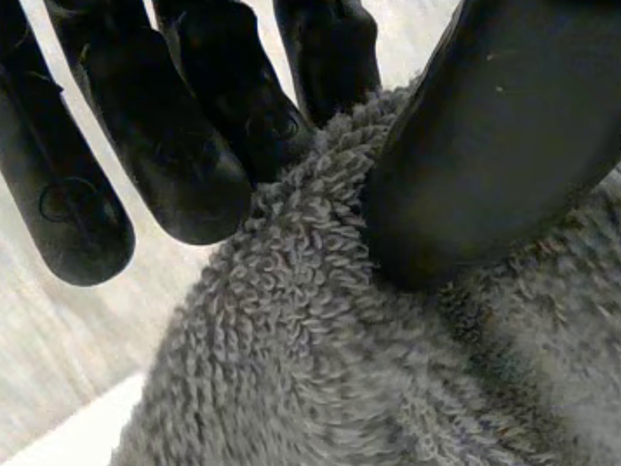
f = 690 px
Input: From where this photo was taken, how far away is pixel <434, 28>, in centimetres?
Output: 94.4 cm.
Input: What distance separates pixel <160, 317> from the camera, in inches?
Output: 27.0 in.
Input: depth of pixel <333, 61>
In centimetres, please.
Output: 14.7 cm.
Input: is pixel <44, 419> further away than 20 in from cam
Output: Yes.
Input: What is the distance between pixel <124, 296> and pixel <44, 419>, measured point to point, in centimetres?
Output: 13.7 cm.
